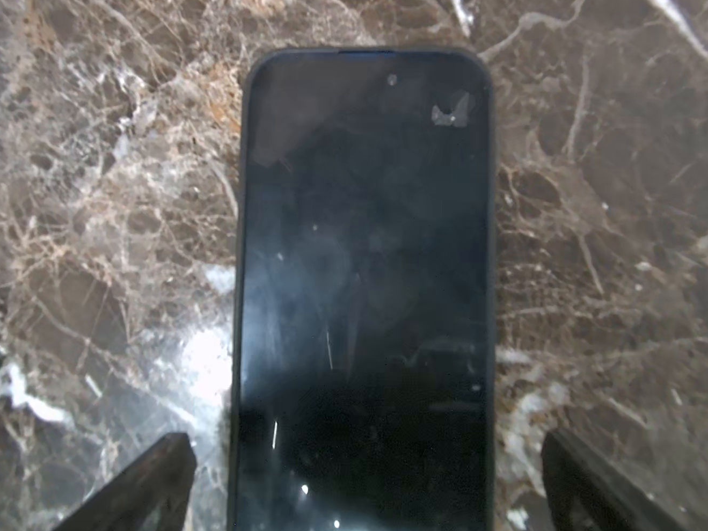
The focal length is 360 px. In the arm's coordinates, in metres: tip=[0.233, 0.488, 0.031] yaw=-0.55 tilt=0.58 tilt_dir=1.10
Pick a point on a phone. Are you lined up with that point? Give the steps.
Phone: pixel (365, 259)
Going straight down, the gripper lands at: (364, 437)
Error right in the image ≈ 0.000 m
Error up in the image ≈ 0.047 m
Image right, in the arm's axes = (cos(yaw), sin(yaw)) = (cos(-0.55), sin(-0.55)) = (0.853, -0.523)
Image up, in the arm's axes = (-sin(yaw), cos(yaw)) = (0.523, 0.853)
Move = error right × image right + error up × image up = 0.000 × (0.853, -0.523) + 0.047 × (0.523, 0.853) = (0.025, 0.040) m
New position = tip + move = (0.233, 0.488) + (0.025, 0.040) = (0.258, 0.528) m
Distance to move = √(0.025² + 0.040²) = 0.047 m
Lined up (within 0.02 m)? 0.047 ≥ 0.02, so no
